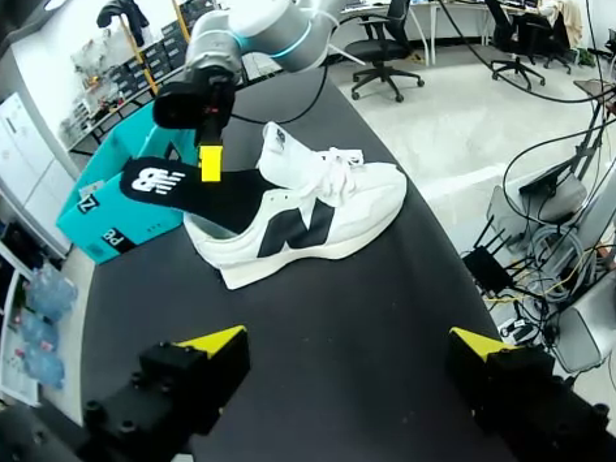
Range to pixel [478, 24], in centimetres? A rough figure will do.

About 245 cm.

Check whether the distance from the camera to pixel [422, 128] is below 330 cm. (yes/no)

Yes.

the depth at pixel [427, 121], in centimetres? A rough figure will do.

About 173 cm.

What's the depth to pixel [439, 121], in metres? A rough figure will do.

About 1.70 m.

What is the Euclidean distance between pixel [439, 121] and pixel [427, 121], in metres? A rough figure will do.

About 0.09 m.

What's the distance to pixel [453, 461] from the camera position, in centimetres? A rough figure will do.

About 17 cm.

